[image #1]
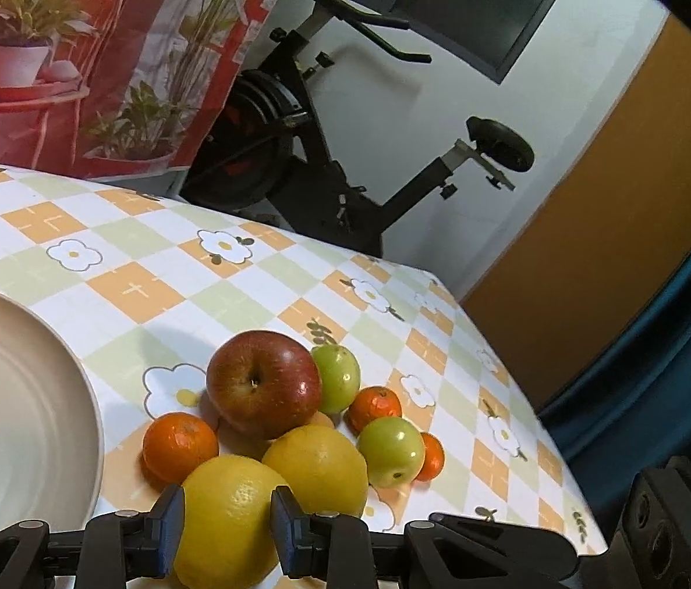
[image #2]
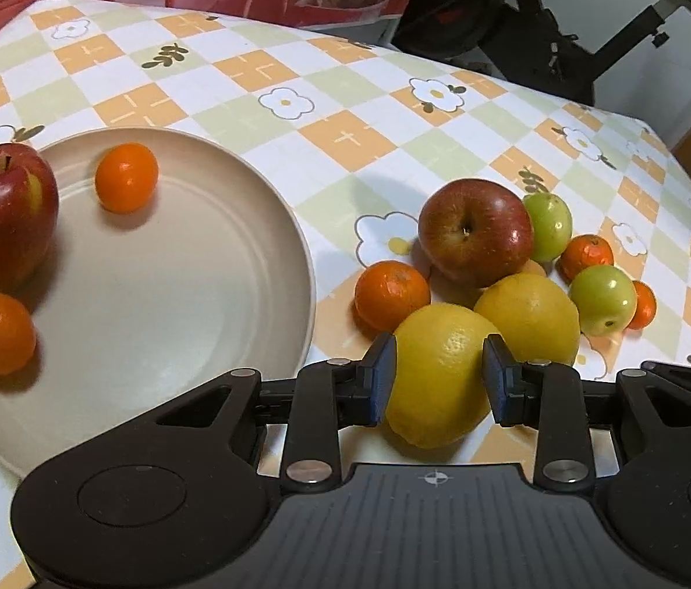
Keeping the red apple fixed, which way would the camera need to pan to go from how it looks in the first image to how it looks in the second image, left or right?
left

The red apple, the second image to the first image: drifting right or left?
left

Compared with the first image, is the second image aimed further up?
no

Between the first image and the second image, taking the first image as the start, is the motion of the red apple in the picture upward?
yes

